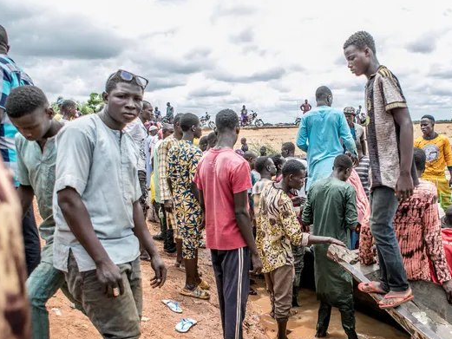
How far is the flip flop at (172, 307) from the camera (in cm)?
413.7
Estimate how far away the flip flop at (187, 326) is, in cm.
383.3
